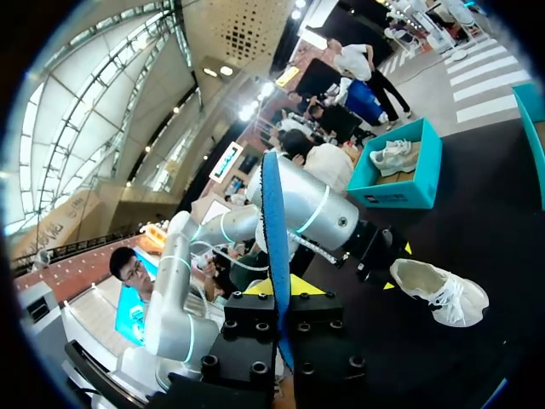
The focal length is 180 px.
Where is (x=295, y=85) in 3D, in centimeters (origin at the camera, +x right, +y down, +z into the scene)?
(37.8, -414.2, 496.1)

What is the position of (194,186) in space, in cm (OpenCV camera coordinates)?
(-364.9, -94.8, 659.2)

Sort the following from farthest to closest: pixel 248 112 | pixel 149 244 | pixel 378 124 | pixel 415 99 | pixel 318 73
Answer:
pixel 248 112, pixel 318 73, pixel 149 244, pixel 378 124, pixel 415 99

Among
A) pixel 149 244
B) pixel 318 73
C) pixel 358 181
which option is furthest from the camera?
pixel 318 73

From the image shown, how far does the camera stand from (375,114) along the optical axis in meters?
2.51

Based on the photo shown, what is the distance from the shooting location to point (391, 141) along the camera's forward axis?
2.039 ft

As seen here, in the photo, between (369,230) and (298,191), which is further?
(369,230)

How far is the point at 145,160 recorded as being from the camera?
4.46 metres

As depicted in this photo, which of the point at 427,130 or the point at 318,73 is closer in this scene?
the point at 427,130

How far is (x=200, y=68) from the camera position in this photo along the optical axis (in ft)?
14.85

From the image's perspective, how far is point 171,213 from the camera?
656.5cm

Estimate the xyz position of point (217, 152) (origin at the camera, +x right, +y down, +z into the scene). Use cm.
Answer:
(-259.3, -219.0, 636.7)

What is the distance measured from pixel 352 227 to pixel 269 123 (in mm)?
6342

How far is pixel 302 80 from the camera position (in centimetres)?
459.6

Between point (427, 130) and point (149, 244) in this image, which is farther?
point (149, 244)

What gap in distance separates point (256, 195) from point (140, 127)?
18.970ft

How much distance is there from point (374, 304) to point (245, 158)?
21.700 ft

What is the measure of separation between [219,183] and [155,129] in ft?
10.71

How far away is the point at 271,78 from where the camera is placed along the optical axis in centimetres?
508.1

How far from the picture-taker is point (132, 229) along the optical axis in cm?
450.1

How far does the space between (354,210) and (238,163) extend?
668.7 centimetres

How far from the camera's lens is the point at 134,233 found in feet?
14.58

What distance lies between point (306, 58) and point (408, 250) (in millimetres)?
6909
